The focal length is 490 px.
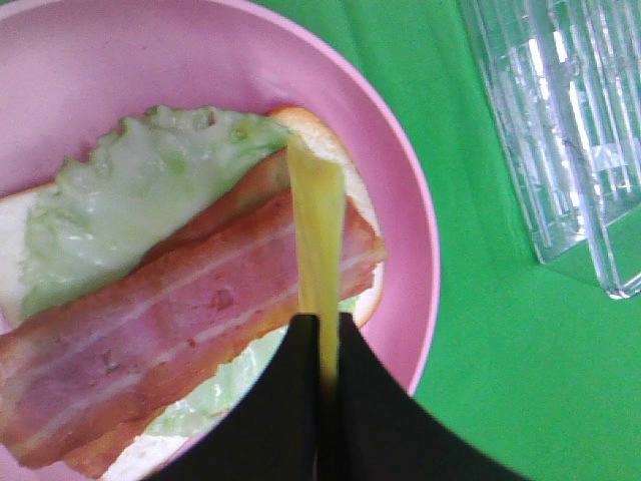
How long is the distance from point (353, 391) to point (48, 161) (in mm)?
144

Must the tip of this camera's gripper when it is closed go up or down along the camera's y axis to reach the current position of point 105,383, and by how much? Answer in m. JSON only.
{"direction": "down", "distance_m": 0.019}

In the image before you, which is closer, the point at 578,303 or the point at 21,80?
the point at 21,80

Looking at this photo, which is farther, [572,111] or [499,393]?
[499,393]

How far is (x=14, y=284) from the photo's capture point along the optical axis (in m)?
0.156

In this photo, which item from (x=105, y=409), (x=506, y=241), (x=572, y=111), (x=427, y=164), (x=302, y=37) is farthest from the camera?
(x=506, y=241)

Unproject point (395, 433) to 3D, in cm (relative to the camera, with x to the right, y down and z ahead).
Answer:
(1.1, 3.0, 7.0)

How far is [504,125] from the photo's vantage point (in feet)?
0.835

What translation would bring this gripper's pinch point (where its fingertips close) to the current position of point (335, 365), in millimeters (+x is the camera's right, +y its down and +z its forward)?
(3, -4, -29)

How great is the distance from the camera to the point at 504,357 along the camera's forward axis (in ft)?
0.877

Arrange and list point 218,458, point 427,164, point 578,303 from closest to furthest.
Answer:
1. point 218,458
2. point 427,164
3. point 578,303

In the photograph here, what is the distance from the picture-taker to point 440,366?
0.252 meters

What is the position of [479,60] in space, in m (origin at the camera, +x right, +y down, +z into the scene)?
(0.079, -0.078, 0.246)

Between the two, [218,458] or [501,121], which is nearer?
[218,458]

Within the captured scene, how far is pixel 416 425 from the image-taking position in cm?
7.2

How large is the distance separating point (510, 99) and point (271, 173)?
14.2 cm

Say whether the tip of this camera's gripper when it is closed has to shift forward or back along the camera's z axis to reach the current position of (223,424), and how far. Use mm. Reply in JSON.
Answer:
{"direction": "back", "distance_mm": 48}

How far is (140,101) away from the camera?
184mm

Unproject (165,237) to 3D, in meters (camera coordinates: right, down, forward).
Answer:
(-0.052, 0.007, 0.167)

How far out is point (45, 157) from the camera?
17.4 cm

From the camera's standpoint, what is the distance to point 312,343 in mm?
100

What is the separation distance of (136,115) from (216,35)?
0.042m

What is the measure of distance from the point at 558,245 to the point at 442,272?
76mm

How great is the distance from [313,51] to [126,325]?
0.376 feet

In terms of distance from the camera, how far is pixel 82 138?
17.8cm

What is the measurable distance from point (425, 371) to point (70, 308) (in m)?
0.168

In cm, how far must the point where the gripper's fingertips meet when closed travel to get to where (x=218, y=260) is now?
6.2
